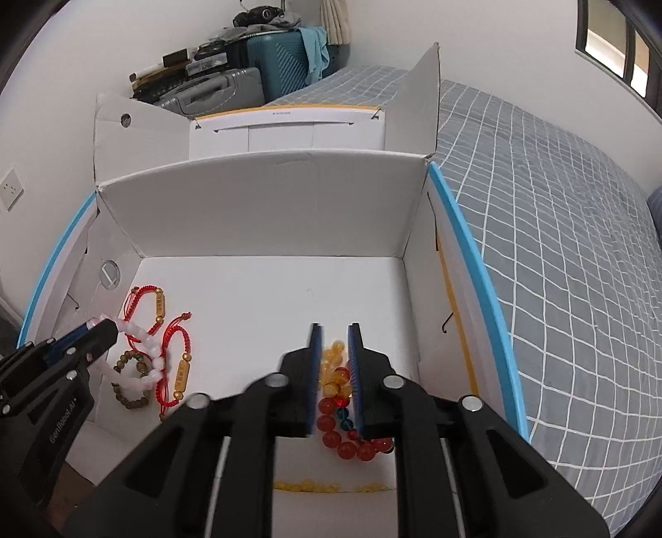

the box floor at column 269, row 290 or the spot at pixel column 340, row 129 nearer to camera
the box floor at column 269, row 290

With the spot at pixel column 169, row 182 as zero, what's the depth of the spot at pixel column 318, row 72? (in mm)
approx. 592 mm

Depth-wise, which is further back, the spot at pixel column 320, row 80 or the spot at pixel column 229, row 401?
the spot at pixel column 320, row 80

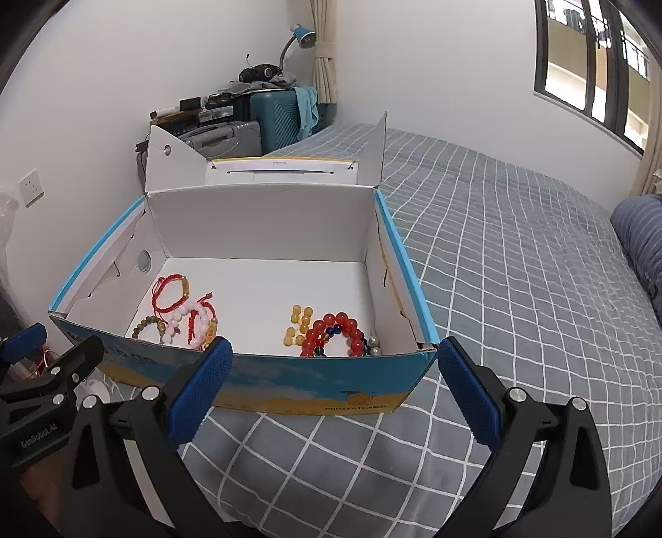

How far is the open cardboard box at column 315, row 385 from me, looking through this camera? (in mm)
approx. 157 mm

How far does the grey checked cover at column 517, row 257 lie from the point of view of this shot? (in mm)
approx. 438 mm

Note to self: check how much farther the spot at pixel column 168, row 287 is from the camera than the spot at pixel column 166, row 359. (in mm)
approx. 177 mm

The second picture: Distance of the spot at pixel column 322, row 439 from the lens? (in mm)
approx. 187 mm

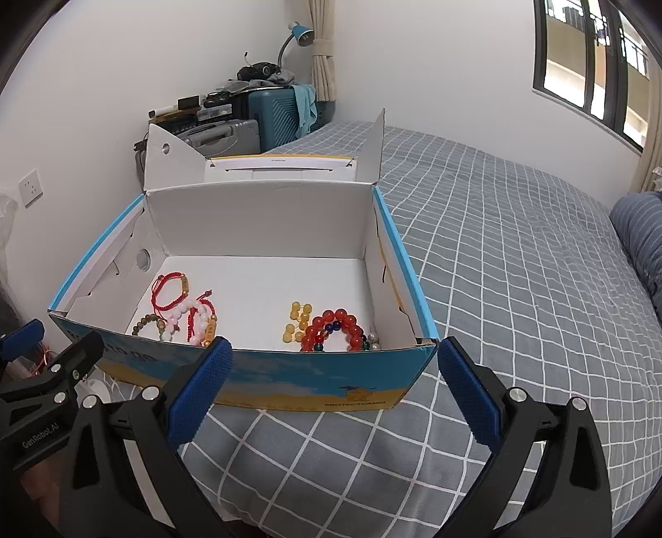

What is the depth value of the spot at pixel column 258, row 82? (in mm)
approx. 834 mm

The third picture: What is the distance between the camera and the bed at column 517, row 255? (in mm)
approx. 433 mm

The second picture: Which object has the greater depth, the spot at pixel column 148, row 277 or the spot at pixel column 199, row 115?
the spot at pixel column 199, row 115

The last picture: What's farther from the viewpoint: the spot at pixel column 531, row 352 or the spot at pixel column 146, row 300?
the spot at pixel column 146, row 300

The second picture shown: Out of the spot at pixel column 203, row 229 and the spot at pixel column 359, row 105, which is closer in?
the spot at pixel column 203, row 229

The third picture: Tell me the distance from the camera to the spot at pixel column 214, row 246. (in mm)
approx. 352 mm

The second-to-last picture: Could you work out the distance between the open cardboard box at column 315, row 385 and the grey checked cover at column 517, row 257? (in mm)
approx. 493 mm

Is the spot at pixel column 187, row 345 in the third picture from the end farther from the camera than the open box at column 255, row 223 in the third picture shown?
no

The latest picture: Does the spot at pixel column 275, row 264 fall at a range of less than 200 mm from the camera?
no

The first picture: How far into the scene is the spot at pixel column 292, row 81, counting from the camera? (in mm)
approx. 730 mm

